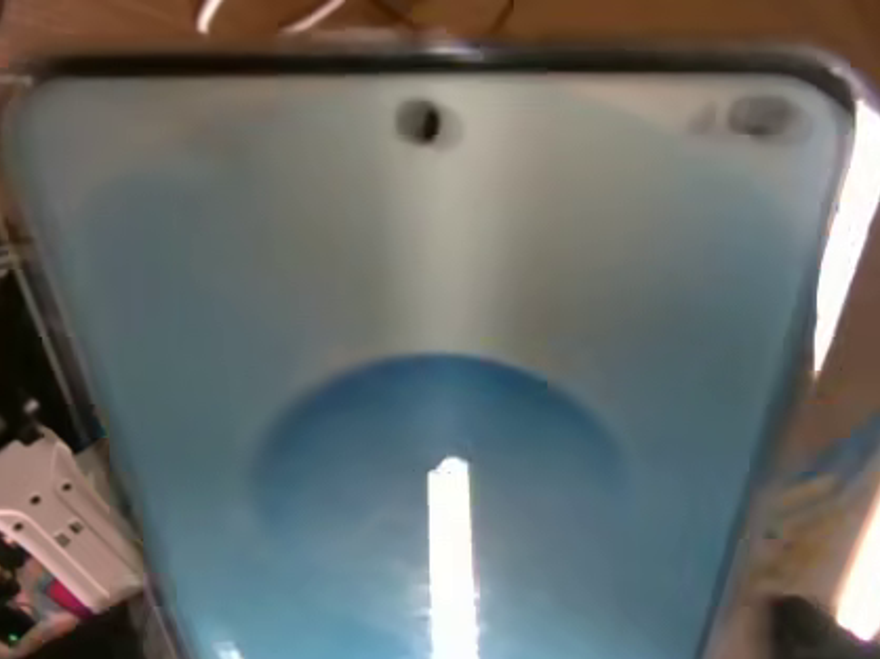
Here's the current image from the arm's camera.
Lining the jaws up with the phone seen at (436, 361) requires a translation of 0.4 cm to the left and 4.1 cm up.
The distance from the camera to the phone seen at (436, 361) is 7.6 cm.
